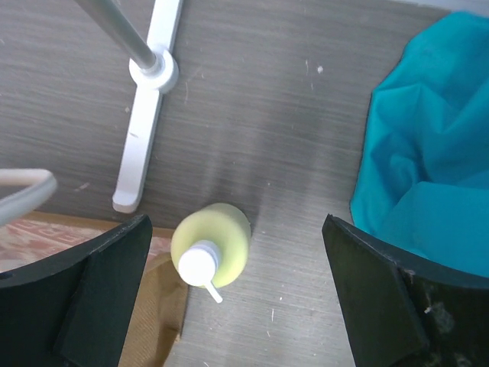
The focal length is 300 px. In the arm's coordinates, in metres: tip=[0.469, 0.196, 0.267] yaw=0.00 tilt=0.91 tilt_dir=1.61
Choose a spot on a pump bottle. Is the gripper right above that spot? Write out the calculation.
Pump bottle: pixel (211, 245)
Going straight down, the gripper lands at: (247, 207)
Error right in the image ≈ -0.028 m
Error up in the image ≈ -0.028 m
Image right, in the arm's axes = (cos(yaw), sin(yaw)) = (cos(0.00), sin(0.00)) = (1.000, 0.000)
Image up, in the arm's axes = (-sin(yaw), cos(yaw)) = (0.000, 1.000)
Move = error right × image right + error up × image up = -0.028 × (1.000, 0.000) + (-0.028) × (0.000, 1.000) = (-0.028, -0.028) m
Goal = tip + move = (0.469, 0.196) + (-0.028, -0.028) = (0.441, 0.168) m
Distance to move = √((-0.028)² + (-0.028)²) = 0.040 m
Lined up (within 0.02 m)? 0.040 ≥ 0.02, so no
